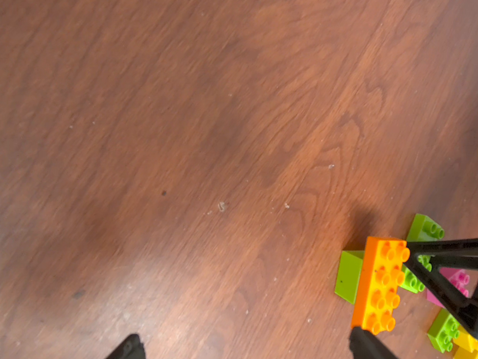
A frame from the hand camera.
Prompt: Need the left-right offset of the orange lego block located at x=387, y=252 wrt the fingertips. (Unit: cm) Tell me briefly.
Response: Approximately 9.1cm to the right.

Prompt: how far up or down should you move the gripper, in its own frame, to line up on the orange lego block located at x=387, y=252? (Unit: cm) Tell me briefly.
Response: Go 2.4cm down.

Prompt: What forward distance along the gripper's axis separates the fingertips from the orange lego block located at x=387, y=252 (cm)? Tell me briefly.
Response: Roughly 7.6cm ahead of the tips.

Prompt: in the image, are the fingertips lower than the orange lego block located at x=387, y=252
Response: Yes.

